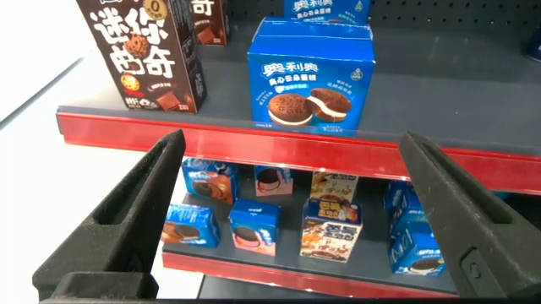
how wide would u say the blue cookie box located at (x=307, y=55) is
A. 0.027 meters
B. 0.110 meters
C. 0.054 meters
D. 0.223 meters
B

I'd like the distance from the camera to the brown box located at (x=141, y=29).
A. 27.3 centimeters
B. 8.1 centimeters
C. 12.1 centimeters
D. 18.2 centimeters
A

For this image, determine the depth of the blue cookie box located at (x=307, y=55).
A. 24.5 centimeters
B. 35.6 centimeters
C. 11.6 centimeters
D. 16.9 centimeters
A

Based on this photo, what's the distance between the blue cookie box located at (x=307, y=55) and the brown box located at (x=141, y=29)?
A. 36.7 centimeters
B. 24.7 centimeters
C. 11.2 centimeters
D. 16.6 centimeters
D

